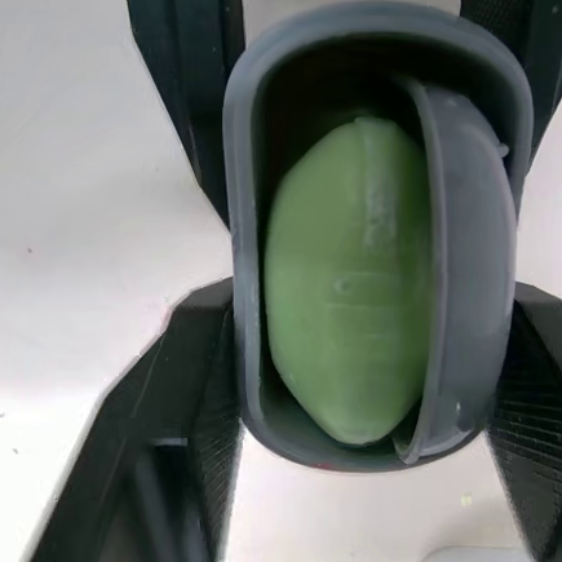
What's the distance to the green soap at (349, 226) from the camera position? Answer in metres. 0.058
Across, is the green soap at (349, 226) bigger than 0.01 meters? yes
What is the longest dimension of the green soap at (349, 226)? Answer in metres. 0.041
